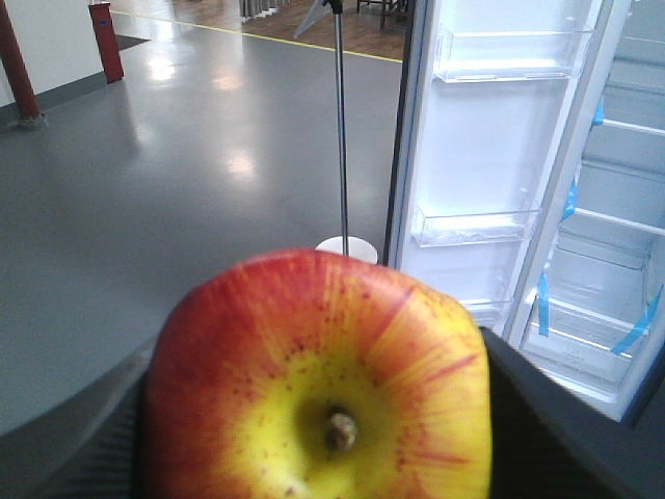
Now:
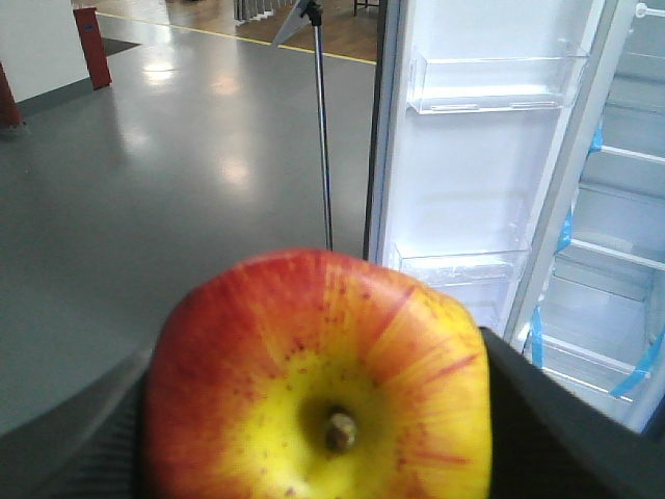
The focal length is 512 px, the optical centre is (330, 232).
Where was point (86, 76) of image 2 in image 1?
[100, 70]
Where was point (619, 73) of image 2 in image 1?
[618, 56]
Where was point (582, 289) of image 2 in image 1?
[584, 260]
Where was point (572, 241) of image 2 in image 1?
[575, 210]
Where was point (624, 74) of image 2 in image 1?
[623, 57]
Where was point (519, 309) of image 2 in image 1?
[527, 270]
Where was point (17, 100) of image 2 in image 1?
[36, 92]
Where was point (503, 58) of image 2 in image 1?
[518, 34]
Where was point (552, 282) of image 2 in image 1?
[556, 253]
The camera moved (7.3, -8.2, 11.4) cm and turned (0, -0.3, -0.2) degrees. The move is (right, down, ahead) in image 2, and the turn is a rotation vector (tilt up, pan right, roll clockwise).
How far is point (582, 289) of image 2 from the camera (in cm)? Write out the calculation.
Same point in image 1: (584, 260)
Lens distortion: small
Corrected for the turn = (584, 260) rotated by (0, 0.3, 0.2) degrees = (587, 261)
Parallax in y = 261 - 289 = -28 px
Pixels from centre = 261 - 232 = 29 px
Depth = (focal length * move down - pixels from centre * move ahead) / parallax = (512 * (-8.2) - 29 * 11.4) / (-28) = (-4198.4 - 330.6) / (-28) = -4529 / (-28) = 161.8 cm
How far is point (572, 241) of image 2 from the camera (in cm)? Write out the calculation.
Same point in image 1: (575, 210)
Lens distortion: small
Corrected for the turn = (575, 210) rotated by (0, 0.3, 0.2) degrees = (578, 211)
Parallax in y = 211 - 241 = -30 px
Pixels from centre = 211 - 232 = -21 px
Depth = (focal length * move down - pixels from centre * move ahead) / parallax = (512 * (-8.2) - (-21) * 11.4) / (-30) = (-4198.4 - (-239.4)) / (-30) = -3959 / (-30) = 132.0 cm
